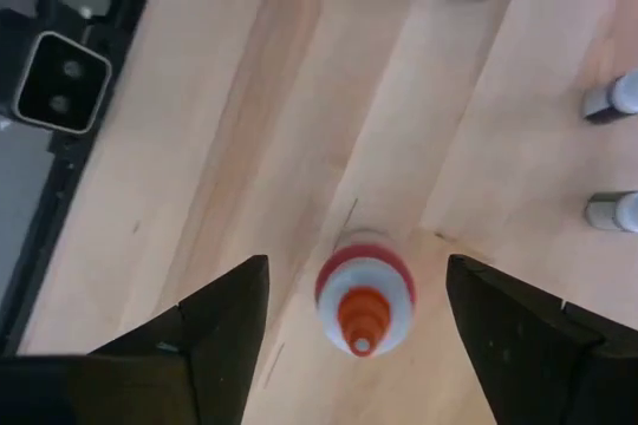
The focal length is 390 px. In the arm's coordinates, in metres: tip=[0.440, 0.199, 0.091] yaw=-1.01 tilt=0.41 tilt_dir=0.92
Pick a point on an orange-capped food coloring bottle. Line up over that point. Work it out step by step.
Orange-capped food coloring bottle: pixel (364, 281)
Spot straight below the gripper: (367, 274)
Offset right in the image ≈ 0.000 m
Offset up in the image ≈ -0.002 m
Image right, in the arm's axes = (cos(yaw), sin(yaw)) = (cos(-1.01), sin(-1.01)) = (0.532, -0.847)
Image up, in the arm's axes = (-sin(yaw), cos(yaw)) = (0.847, 0.532)
Move = offset right × image right + offset up × image up = 0.000 × (0.532, -0.847) + (-0.002) × (0.847, 0.532) = (-0.002, -0.001) m
Target = tip + move = (0.440, 0.199) + (-0.002, -0.001) = (0.438, 0.198) m
Length of the move = √((-0.002)² + (-0.001)²) = 0.002 m
Lined up before the move (within 0.02 m)? 0.002 < 0.02, so yes
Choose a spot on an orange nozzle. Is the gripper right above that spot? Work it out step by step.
Orange nozzle: pixel (364, 306)
Spot straight below the gripper: (367, 274)
Offset right in the image ≈ 0.000 m
Offset up in the image ≈ -0.008 m
Image right, in the arm's axes = (cos(yaw), sin(yaw)) = (cos(-1.01), sin(-1.01)) = (0.532, -0.847)
Image up, in the arm's axes = (-sin(yaw), cos(yaw)) = (0.847, 0.532)
Move = offset right × image right + offset up × image up = 0.000 × (0.532, -0.847) + (-0.008) × (0.847, 0.532) = (-0.007, -0.004) m
Target = tip + move = (0.440, 0.199) + (-0.007, -0.004) = (0.433, 0.195) m
Length of the move = √((-0.007)² + (-0.004)²) = 0.008 m
Lined up (within 0.02 m)? 0.008 < 0.02, so yes
